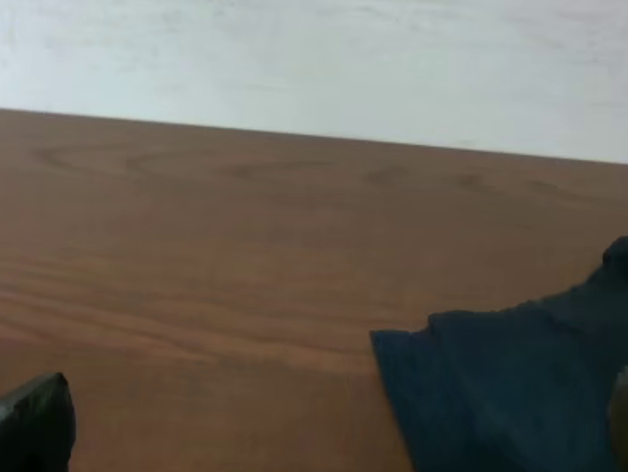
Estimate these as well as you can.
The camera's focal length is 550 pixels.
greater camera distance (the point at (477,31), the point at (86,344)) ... The point at (477,31).
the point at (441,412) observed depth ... 0.30 m.
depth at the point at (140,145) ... 0.57 m.
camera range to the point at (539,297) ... 0.39 m.
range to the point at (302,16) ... 0.54 m.
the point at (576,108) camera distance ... 0.55 m.
